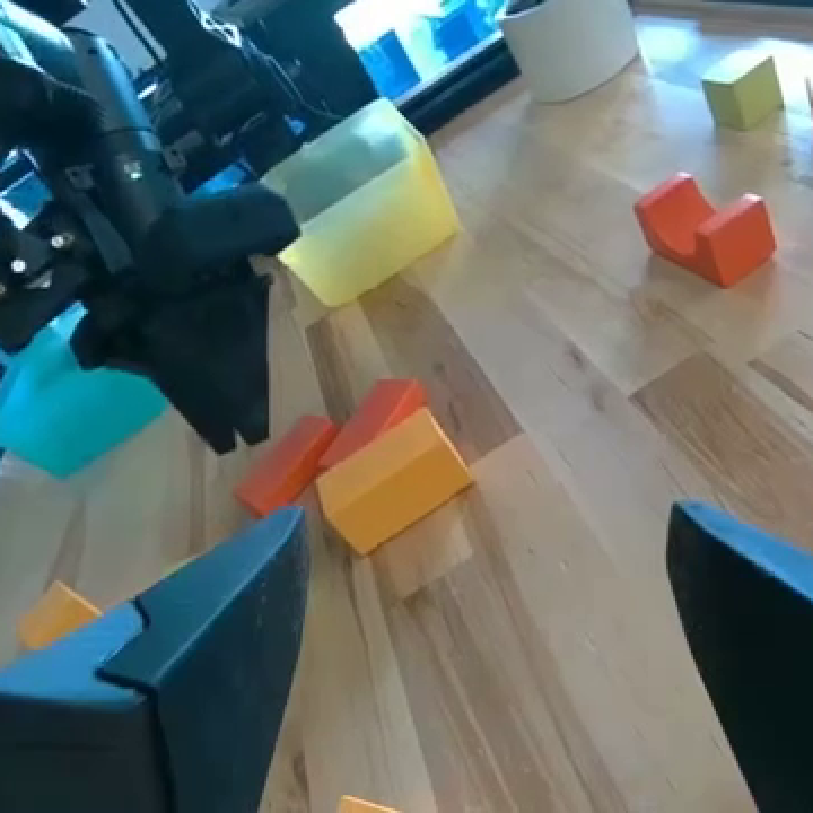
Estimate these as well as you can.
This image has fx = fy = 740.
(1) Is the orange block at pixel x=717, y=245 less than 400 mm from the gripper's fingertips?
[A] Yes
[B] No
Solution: A
